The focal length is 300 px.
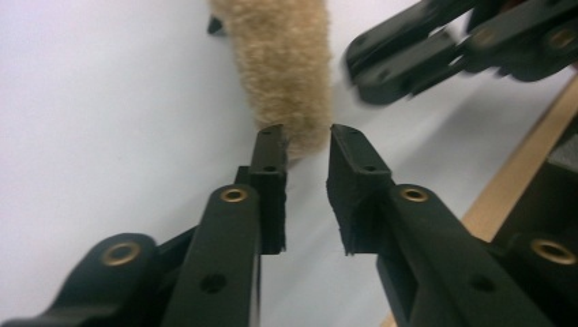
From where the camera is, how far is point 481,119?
229mm

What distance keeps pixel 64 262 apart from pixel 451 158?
0.743ft

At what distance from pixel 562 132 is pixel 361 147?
10.37 inches

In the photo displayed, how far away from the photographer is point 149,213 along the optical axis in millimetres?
146

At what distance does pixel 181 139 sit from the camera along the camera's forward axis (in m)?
0.170

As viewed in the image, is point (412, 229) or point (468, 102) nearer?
point (412, 229)

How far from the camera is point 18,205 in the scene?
13.6cm

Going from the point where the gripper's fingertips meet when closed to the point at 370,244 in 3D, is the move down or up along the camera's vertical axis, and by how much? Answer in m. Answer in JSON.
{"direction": "down", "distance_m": 0.026}

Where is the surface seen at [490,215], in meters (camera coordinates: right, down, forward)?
(0.131, 0.034, 0.191)

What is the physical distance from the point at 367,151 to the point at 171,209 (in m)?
0.107

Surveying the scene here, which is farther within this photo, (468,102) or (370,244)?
(468,102)

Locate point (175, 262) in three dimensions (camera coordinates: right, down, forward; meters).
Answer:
(-0.025, 0.022, 0.066)

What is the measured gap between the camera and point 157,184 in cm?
15.4

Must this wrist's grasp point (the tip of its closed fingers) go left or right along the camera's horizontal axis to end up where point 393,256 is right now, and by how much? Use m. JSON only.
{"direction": "right", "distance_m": 0.019}

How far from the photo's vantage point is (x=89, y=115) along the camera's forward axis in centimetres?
16.7

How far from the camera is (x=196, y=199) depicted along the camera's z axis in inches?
6.06

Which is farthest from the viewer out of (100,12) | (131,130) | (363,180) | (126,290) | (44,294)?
(100,12)

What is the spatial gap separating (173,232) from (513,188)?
0.731 ft

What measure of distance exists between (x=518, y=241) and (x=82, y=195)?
17.1 centimetres

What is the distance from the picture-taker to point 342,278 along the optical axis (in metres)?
0.147

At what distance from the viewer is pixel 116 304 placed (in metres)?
0.048

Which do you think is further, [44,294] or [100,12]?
[100,12]

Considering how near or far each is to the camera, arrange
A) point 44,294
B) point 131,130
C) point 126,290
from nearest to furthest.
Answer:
point 126,290
point 44,294
point 131,130

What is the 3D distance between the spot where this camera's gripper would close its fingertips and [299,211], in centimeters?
6.2

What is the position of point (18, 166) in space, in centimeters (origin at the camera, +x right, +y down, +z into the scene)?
(-13.4, 0.2, 14.5)

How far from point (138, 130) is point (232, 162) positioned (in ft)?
0.186

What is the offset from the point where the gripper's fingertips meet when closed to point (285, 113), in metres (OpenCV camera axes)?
(-0.006, -0.016, 0.014)
